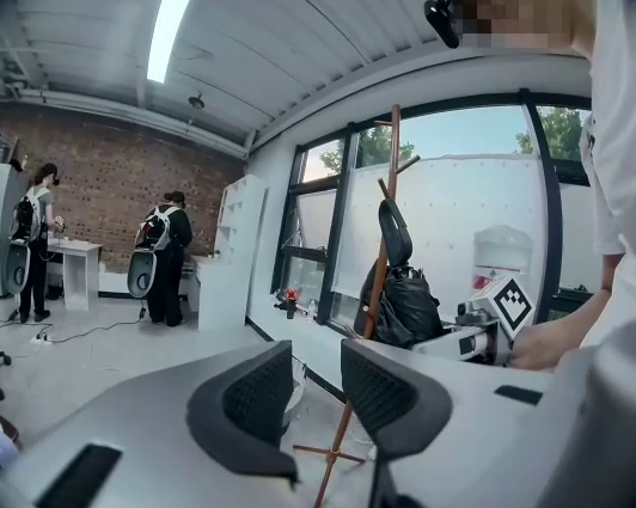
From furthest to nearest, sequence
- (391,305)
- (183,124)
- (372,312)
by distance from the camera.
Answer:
(183,124) → (372,312) → (391,305)

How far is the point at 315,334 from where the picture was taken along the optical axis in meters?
1.542

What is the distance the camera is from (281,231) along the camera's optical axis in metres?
2.379

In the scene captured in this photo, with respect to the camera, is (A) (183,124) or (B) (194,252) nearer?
(A) (183,124)

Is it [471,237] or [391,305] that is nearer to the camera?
[391,305]

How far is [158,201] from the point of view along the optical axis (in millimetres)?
2119

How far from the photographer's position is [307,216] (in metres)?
2.232

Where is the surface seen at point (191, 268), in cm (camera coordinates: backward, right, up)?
(-234.5, -185.5, -21.1)

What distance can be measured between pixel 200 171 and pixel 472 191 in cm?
347.3

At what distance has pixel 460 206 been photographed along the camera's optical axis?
1059mm

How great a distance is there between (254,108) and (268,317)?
271.0 cm

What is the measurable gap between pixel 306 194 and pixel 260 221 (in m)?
0.696

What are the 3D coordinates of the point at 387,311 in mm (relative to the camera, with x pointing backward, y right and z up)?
(-243, 100, -83)

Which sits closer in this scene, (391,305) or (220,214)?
(391,305)

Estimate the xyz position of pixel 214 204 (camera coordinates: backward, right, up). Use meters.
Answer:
(-2.736, -1.732, 0.823)

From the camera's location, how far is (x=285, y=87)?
5.309 feet

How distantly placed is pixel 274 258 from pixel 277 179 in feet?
3.460

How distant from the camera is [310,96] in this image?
1709 millimetres

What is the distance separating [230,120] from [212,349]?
307.5 cm

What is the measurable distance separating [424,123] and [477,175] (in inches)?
27.26

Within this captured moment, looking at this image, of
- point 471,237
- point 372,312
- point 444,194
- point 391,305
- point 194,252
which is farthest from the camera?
point 194,252

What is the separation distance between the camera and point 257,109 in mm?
2011

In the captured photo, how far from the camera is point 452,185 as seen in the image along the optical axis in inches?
43.43
